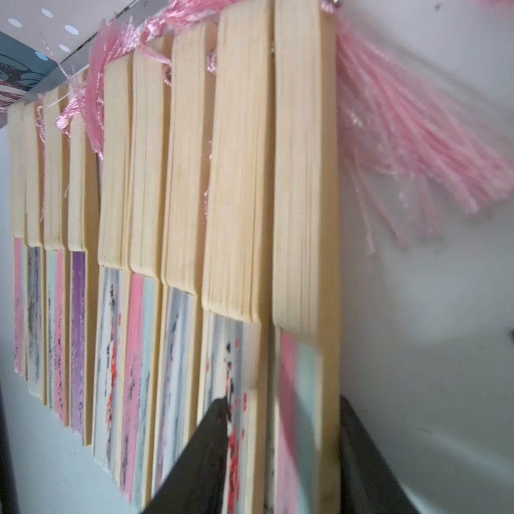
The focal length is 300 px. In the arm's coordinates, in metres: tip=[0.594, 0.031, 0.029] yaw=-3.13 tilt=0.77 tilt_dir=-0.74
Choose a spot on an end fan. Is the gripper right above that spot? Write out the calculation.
End fan: pixel (305, 185)
Spot straight below the gripper: (280, 414)
Error right in the picture ≈ 0.010 m
Error up in the picture ≈ 0.067 m
Picture right, in the arm's axes = (cos(yaw), sin(yaw)) = (cos(-3.13), sin(-3.13)) = (-1.000, -0.012)
Picture up, in the arm's axes = (-sin(yaw), cos(yaw)) = (0.012, -1.000)
Move = error right * picture right + error up * picture up = 0.010 * (-1.000, -0.012) + 0.067 * (0.012, -1.000) = (-0.009, -0.067) m
New position = tip + move = (0.594, 0.031) + (-0.009, -0.067) = (0.585, -0.036) m
Distance to move = sqrt((-0.009)^2 + (-0.067)^2) = 0.068 m
Lined up (within 0.02 m)? 0.068 >= 0.02, so no
